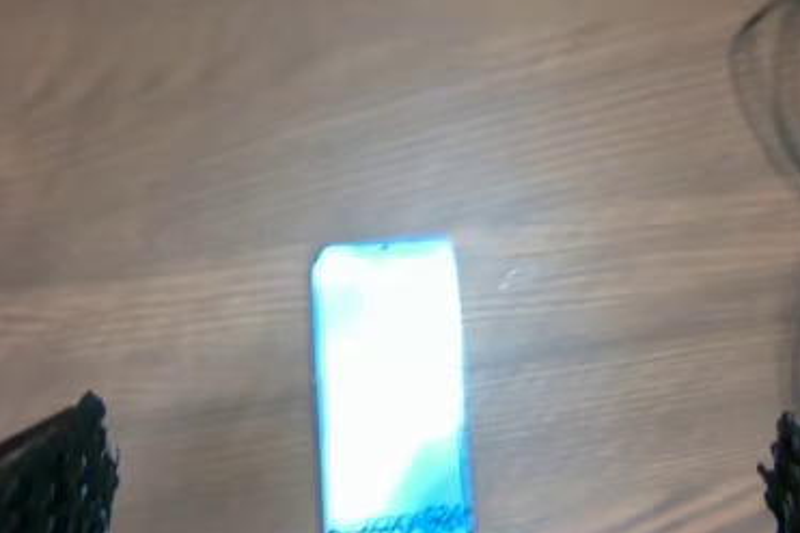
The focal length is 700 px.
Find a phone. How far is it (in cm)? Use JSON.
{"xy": [387, 292], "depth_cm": 38.9}
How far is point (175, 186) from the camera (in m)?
0.39
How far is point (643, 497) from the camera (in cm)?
38.3
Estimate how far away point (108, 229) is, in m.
0.38
